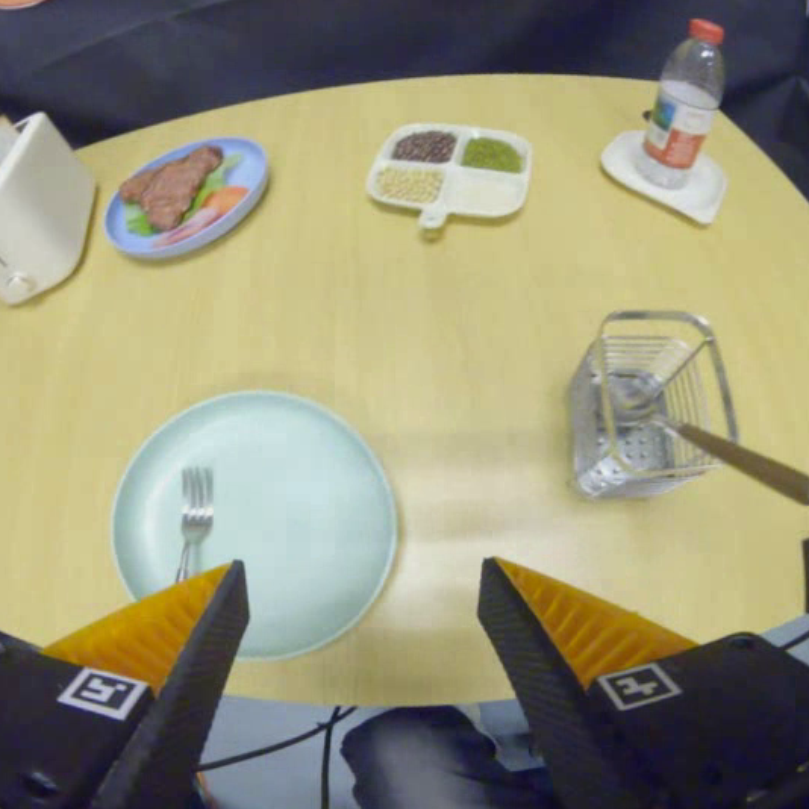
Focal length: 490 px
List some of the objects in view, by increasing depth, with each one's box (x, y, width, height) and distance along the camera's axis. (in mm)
- plastic bottle: [636, 18, 88, 170], 299 mm
- metal wire basket: [568, 311, 171, 186], 308 mm
- silver fork: [176, 467, 38, 115], 311 mm
- light blue plate: [112, 391, 285, 268], 312 mm
- white divided dish: [600, 129, 127, 97], 404 mm
- white divided dish: [367, 123, 165, 109], 441 mm
- cooked meat: [138, 145, 85, 87], 482 mm
- blue oval plate: [103, 138, 165, 123], 514 mm

